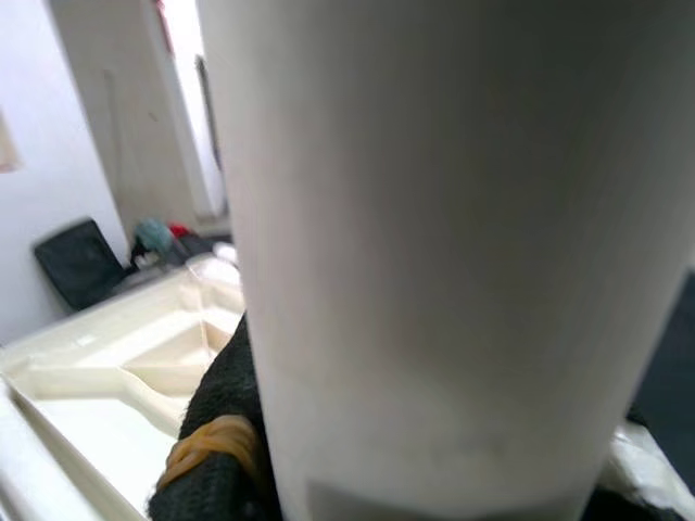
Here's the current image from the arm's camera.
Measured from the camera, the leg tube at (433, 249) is 5cm away.
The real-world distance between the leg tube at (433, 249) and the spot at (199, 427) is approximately 4cm.
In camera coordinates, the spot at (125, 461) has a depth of 33cm.
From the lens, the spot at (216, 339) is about 50cm away.
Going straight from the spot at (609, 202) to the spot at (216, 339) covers 50cm.
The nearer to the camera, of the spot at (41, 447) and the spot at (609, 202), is the spot at (609, 202).
